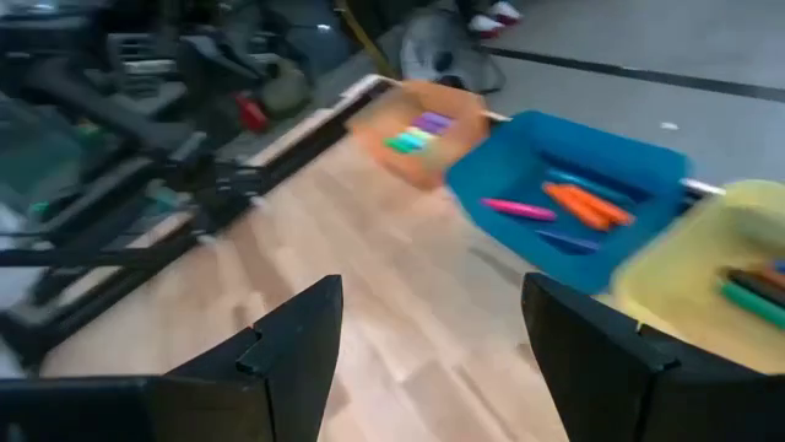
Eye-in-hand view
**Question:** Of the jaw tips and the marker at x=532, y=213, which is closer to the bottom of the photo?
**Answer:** The jaw tips.

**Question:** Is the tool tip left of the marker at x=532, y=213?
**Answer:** Yes.

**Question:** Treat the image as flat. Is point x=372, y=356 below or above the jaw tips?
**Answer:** Below.

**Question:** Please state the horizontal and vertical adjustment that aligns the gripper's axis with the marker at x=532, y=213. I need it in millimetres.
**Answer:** right 122, down 76

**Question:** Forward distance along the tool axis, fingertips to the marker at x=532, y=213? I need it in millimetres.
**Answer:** 279

